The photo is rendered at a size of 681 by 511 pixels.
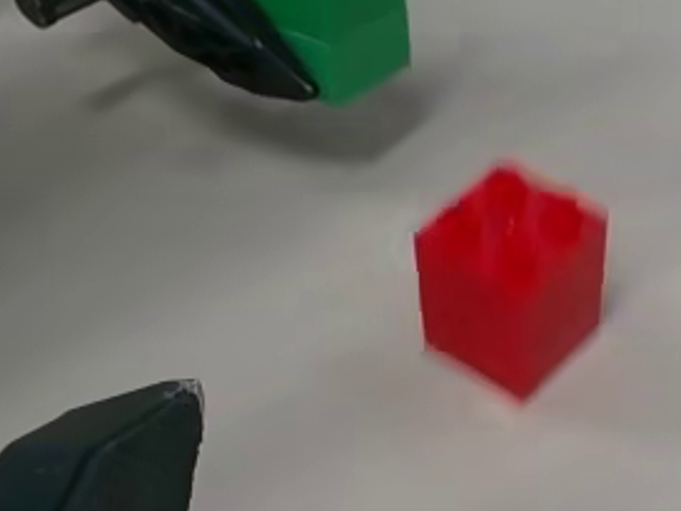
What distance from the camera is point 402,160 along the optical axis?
0.282 meters

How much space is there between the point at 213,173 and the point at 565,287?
12.0 centimetres

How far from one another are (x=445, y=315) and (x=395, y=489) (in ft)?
0.134

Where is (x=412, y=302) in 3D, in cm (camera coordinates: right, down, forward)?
(1.8, 1.2, 24.2)

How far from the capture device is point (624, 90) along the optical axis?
0.959 feet

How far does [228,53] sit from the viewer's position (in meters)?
0.266

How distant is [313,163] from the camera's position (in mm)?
286

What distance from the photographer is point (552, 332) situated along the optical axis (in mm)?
210

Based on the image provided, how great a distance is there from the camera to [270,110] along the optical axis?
30.7cm

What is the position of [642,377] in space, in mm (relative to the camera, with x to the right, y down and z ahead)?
(67, 27, 215)

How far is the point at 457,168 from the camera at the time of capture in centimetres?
27.6

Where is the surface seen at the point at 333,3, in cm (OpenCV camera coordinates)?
(-0.1, -6.2, 25.1)

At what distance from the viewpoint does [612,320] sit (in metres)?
0.229

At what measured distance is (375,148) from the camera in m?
0.288
